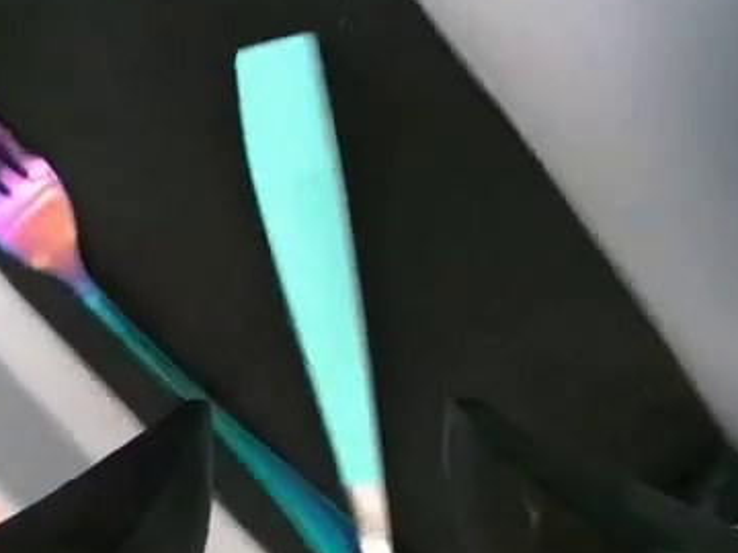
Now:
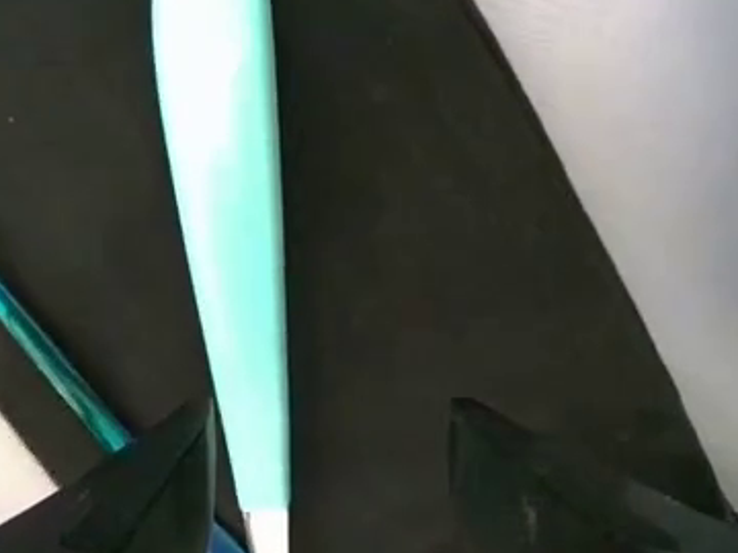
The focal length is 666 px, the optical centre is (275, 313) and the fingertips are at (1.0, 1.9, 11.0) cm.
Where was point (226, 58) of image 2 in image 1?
[302, 170]
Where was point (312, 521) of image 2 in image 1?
[405, 491]
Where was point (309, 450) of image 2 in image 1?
[396, 436]
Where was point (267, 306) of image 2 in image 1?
[354, 333]
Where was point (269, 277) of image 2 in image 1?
[350, 314]
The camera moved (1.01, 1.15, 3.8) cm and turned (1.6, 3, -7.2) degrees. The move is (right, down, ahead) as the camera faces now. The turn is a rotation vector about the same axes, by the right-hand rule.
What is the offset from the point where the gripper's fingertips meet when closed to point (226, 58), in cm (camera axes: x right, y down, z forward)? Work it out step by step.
Match in image 1: (302, 170)
Lens distortion: small
Corrected for the turn = (302, 170) rotated by (-1.6, -3, 7.2) degrees = (284, 192)
Shift in y = 192 - 58 = 134 px
Pixels from centre = 192 - 313 = -121 px
Depth = (focal length * move down - pixels from centre * move ahead) / shift = (666 * 1.15 - (-121) * 3.8) / 134 = (765.9 - (-459.8)) / 134 = 1225.7 / 134 = 9.1 cm
Right of the camera = (x - centre x) * depth / focal length = (226 - 275) * 9.1 / 666 = -0.7 cm
Down from the camera = (y - centre y) * depth / focal length = (58 - 313) * 9.1 / 666 = -3.5 cm
Offset = (right, down, depth) - fingertips = (-0.7, -3.5, 9.1) - (1.0, 1.9, 11.0) = (-1.7, -5.4, -1.9) cm
Would the fingertips close on that exact spot? no
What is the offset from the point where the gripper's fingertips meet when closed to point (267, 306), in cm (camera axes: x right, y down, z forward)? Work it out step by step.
Match in image 1: (354, 333)
Lens distortion: small
Corrected for the turn = (354, 333) rotated by (-1.6, -3, 7.2) degrees = (315, 359)
Shift in y = 359 - 306 = 53 px
Pixels from centre = 359 - 313 = 46 px
Depth = (focal length * move down - pixels from centre * move ahead) / shift = (666 * 1.15 - 46 * 3.8) / 53 = (765.9 - 174.8) / 53 = 591.1 / 53 = 11.2 cm
Right of the camera = (x - centre x) * depth / focal length = (267 - 275) * 11.2 / 666 = -0.1 cm
Down from the camera = (y - centre y) * depth / focal length = (306 - 313) * 11.2 / 666 = -0.1 cm
Offset = (right, down, depth) - fingertips = (-0.1, -0.1, 11.2) - (1.0, 1.9, 11.0) = (-1.1, -2.0, 0.2) cm
Would the fingertips close on that exact spot? no
